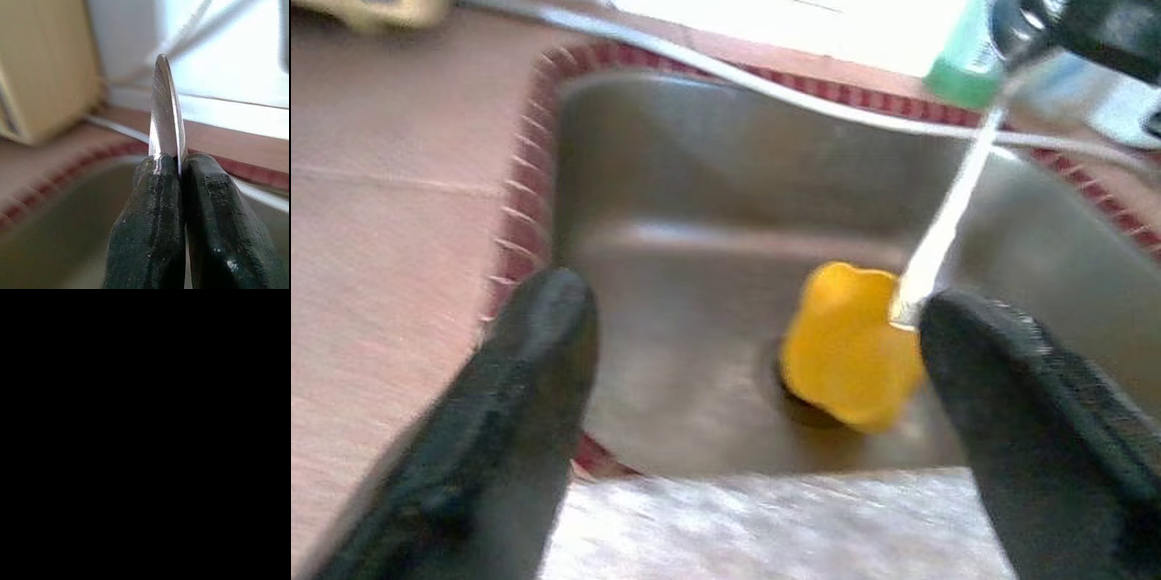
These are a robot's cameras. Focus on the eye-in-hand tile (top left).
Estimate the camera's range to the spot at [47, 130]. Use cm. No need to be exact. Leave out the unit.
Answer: 37
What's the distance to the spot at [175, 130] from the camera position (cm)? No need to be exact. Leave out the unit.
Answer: 10
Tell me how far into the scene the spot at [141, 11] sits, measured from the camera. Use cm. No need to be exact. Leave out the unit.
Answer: 35
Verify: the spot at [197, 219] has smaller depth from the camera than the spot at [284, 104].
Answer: yes
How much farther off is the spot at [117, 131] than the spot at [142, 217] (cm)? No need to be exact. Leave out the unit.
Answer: 31
